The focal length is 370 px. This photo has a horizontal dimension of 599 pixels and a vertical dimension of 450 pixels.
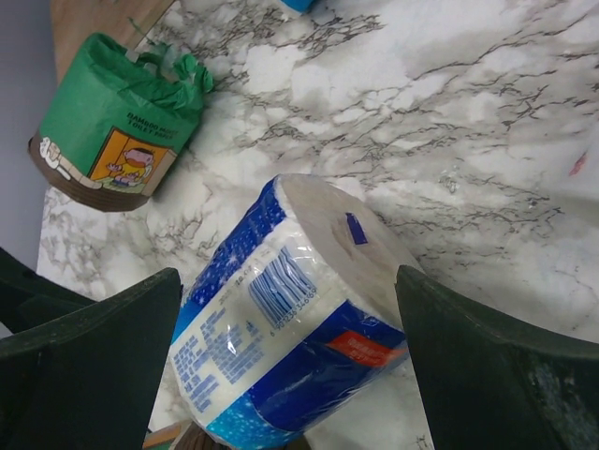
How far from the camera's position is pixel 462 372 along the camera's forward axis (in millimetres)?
87

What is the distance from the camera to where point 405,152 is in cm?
22.7

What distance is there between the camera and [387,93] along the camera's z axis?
237 mm

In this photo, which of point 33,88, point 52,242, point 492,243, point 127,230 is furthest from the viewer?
point 33,88

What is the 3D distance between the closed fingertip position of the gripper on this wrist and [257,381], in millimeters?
49

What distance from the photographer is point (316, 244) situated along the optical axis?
14.4 cm

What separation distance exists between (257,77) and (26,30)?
0.51 meters

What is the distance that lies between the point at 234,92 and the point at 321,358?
25.6cm

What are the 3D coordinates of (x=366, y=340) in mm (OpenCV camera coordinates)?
(25, 44, 141)

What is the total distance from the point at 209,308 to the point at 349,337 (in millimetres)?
69

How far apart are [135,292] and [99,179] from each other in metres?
0.24

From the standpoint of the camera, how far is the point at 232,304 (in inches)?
6.35

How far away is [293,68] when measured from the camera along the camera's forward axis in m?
0.28

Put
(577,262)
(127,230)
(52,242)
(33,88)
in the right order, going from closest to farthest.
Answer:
(577,262), (127,230), (52,242), (33,88)

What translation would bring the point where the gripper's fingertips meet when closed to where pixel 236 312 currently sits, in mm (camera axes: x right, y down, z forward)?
(-23, 18, 11)

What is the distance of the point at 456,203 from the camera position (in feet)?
0.68

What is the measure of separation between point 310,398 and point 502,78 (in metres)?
0.19

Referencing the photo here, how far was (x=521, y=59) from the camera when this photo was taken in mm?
192

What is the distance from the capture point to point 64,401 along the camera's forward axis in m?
0.08

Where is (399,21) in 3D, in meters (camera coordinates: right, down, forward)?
(0.063, -0.132, 0.234)

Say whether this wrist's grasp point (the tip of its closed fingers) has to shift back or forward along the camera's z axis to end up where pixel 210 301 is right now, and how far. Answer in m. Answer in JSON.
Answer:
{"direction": "forward", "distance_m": 0.022}

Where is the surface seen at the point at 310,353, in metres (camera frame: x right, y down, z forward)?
(0.003, 0.050, 0.145)

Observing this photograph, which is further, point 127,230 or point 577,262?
point 127,230

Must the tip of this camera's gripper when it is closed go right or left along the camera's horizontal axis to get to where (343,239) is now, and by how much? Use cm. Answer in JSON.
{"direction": "right", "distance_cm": 2.5}

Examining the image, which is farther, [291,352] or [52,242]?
[52,242]

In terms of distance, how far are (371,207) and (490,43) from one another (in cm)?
11.4

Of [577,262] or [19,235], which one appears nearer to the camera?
[577,262]
